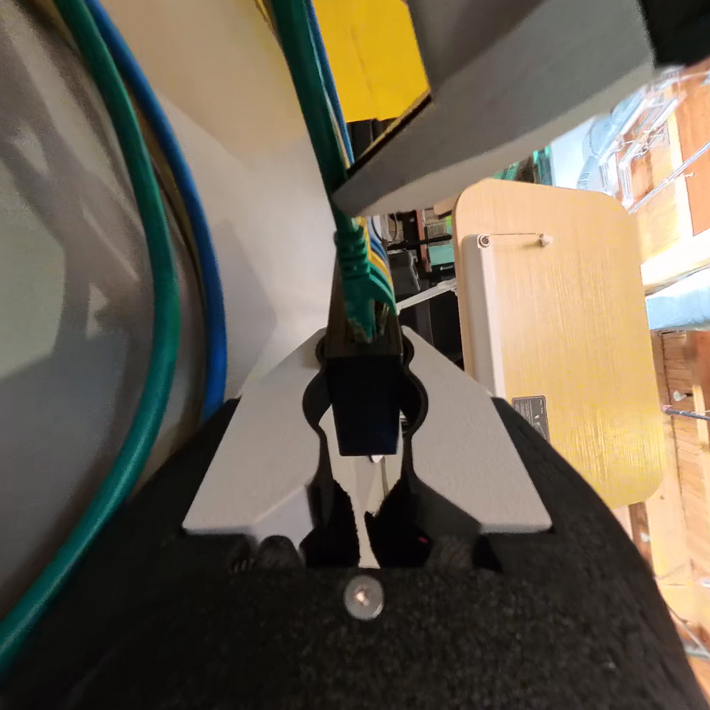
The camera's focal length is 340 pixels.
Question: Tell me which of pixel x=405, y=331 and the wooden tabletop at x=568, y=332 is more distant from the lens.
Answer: The wooden tabletop at x=568, y=332.

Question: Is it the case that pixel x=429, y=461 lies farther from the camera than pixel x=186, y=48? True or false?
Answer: False.

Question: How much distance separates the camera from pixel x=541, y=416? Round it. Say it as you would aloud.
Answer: Thirty-two centimetres.

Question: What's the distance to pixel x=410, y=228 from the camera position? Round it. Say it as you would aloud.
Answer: Two hundred thirty-two centimetres.

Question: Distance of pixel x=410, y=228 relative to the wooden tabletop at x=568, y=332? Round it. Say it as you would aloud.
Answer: Two hundred fifteen centimetres.

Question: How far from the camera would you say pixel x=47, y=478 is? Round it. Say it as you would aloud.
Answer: Eight centimetres.

